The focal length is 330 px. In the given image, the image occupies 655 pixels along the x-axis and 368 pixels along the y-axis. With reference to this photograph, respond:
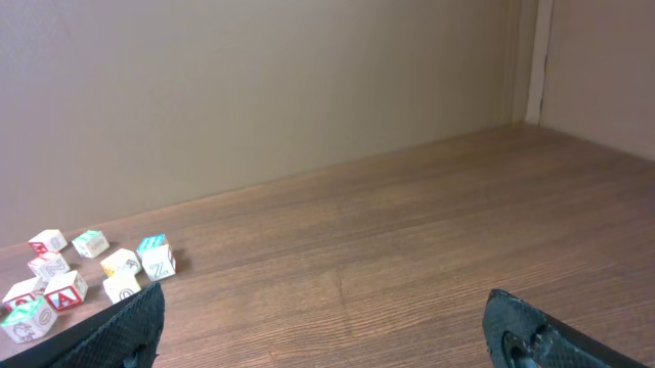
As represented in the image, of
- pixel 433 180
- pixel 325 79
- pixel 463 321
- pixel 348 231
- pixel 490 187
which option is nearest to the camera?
pixel 463 321

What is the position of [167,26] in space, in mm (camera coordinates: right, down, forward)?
(-240, -240, 504)

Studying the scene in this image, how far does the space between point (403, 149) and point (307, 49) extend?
0.265 meters

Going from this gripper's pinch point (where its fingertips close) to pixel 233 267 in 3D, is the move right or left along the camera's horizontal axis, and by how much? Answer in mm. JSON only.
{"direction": "left", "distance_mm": 113}

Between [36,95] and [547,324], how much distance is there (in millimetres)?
672

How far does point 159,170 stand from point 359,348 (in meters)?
0.471

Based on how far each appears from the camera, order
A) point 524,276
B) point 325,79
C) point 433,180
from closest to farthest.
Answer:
point 524,276, point 433,180, point 325,79

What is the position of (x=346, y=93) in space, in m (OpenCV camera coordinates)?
(0.040, -0.164, 0.607)

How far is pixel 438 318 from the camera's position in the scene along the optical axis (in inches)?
11.81

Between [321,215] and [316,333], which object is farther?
[321,215]

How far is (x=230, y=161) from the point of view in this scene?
60.7cm

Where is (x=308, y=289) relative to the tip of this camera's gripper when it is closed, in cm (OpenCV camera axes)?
(-1.7, 8.1, 26.4)

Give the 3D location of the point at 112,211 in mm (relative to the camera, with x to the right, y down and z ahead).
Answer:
(-384, 51, 596)

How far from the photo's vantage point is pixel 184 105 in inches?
21.78

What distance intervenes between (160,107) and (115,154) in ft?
0.376

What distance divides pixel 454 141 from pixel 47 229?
0.771m

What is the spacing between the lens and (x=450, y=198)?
474mm

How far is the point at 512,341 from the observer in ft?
0.267

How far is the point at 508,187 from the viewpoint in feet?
1.566

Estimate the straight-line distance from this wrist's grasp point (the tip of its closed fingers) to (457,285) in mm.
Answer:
278

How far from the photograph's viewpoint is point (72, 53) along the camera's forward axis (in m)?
0.491

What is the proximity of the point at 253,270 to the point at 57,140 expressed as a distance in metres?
0.409

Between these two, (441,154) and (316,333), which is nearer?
(316,333)

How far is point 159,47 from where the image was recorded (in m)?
0.512

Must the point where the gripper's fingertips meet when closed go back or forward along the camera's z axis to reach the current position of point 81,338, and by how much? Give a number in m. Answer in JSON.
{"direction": "back", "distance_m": 0.031}

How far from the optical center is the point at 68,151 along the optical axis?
543 mm

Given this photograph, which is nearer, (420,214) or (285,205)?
(420,214)
